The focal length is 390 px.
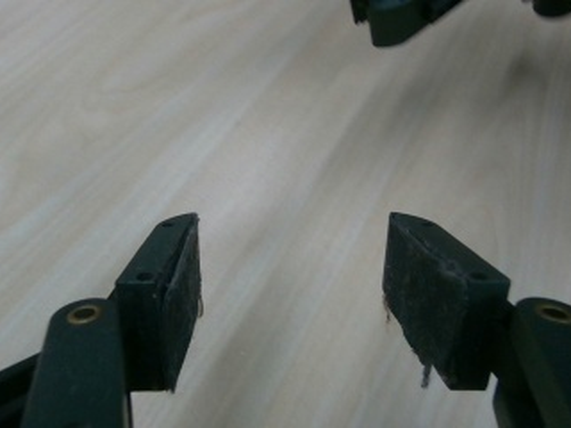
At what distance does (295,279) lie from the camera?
16.1cm

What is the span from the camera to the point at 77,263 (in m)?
0.151

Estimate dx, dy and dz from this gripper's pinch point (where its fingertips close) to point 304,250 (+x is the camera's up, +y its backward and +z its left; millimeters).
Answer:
(-9, -55, -5)

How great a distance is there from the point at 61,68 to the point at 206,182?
108mm

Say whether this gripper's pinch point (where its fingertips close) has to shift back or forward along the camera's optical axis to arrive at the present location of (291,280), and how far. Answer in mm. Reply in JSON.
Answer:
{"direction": "forward", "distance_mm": 48}

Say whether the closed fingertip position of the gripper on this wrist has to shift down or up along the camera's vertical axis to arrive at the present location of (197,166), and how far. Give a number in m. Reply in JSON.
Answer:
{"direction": "up", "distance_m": 0.029}

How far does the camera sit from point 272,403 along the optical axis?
13.7 centimetres

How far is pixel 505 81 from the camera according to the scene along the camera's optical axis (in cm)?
23.9

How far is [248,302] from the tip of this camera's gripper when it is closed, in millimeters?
53

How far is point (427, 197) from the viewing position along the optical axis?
0.190 metres

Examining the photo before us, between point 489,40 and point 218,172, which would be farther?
point 489,40

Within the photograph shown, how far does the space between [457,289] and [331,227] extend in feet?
0.342

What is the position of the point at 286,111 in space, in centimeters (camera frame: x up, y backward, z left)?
(5.4, -20.5, 0.0)

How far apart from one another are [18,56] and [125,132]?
0.273 ft

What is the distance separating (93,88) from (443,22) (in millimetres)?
224

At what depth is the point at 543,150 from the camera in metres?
0.215

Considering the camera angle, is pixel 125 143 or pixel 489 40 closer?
pixel 125 143

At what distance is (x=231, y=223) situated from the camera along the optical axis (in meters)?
0.169

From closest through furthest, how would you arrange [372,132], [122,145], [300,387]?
[300,387], [122,145], [372,132]

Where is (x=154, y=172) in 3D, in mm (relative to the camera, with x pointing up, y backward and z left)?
(20, -177, 61)

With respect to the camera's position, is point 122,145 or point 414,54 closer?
point 122,145

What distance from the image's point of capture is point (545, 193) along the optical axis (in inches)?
7.91

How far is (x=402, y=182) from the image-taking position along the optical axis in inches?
7.57

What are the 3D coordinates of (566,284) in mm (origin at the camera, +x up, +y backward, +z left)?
(-31, -177, -123)

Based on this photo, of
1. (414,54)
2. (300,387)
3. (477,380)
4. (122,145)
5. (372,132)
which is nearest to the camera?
(477,380)

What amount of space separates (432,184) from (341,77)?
0.264ft

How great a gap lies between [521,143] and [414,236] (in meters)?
0.167
